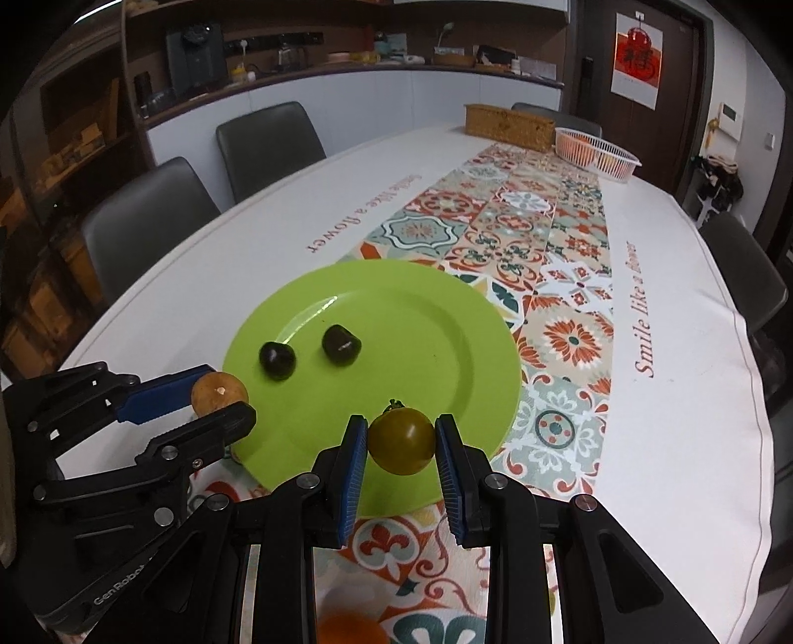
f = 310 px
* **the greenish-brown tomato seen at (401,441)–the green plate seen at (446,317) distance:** 0.150 m
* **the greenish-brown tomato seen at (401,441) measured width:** 0.028 m
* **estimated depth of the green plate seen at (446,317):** 0.244 m
